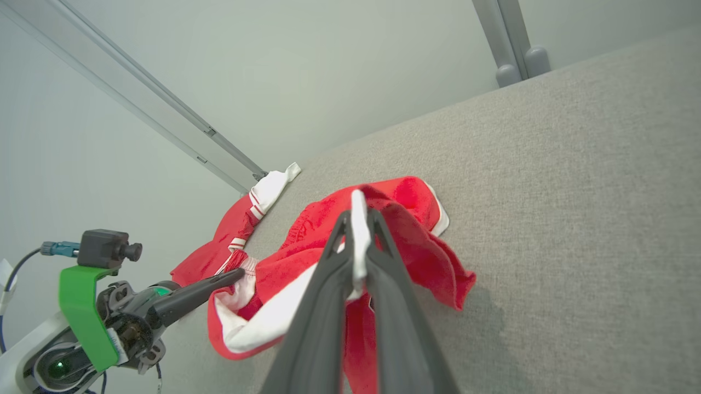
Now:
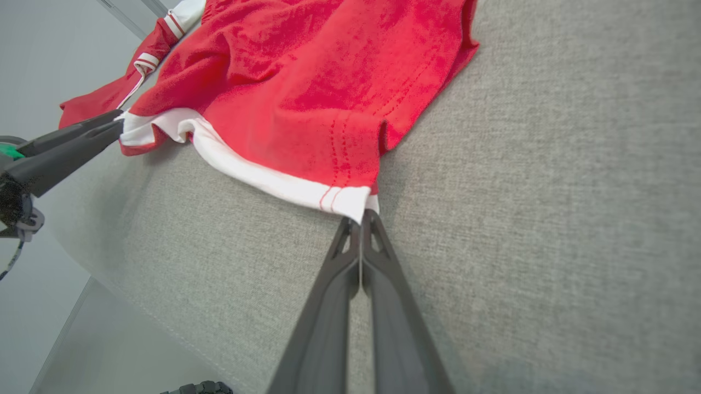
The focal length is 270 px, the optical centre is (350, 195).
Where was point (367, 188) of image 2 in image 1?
out of view
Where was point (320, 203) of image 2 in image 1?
out of view
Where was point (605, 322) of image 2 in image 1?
out of view
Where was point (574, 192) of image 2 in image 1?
out of view
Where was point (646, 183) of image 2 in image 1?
out of view
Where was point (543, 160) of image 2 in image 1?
out of view
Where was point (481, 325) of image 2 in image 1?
out of view
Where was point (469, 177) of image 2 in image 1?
out of view
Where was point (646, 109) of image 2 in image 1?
out of view
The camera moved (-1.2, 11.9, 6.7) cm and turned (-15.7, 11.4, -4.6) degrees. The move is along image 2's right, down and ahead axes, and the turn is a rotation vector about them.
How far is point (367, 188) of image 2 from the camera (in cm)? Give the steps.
Same point in image 1: out of view, so can't triangulate
Depth by eye ≈ 10.4 cm
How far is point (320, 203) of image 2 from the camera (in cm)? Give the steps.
Same point in image 1: out of view, so can't triangulate
Depth by eye ≈ 11.0 cm
